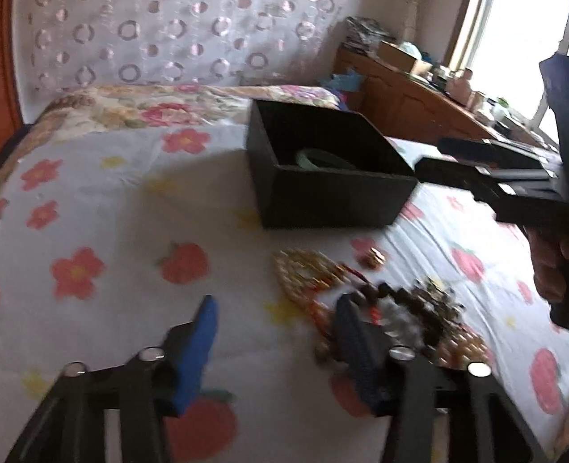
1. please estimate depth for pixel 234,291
0.168 meters
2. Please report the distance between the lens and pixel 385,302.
0.184 meters
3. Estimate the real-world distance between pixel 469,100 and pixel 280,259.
1.759 meters
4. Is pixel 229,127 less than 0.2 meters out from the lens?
No
